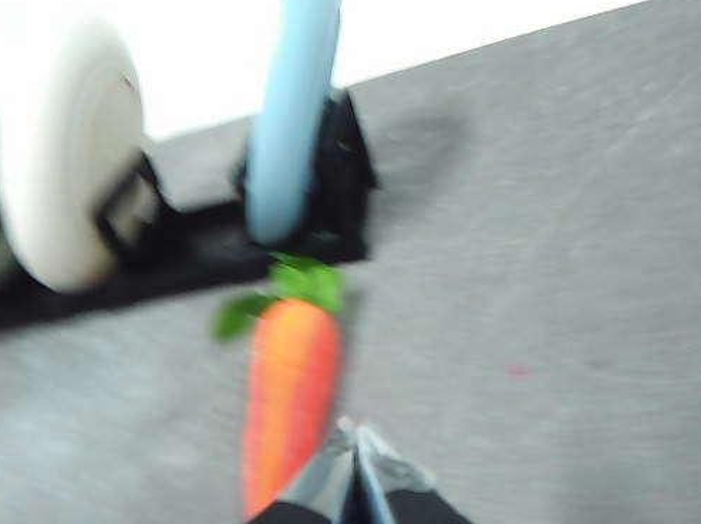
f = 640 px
Horizontally speaking, is the carrot near (290,391) right of the tool tip?
A) No
B) Yes
A) No
what's the forward distance to the carrot near (290,391) from the fingertips along the gripper's pointing direction
A) 2.9 in
B) 6.1 in
C) 12.9 in
D) 1.4 in
B) 6.1 in
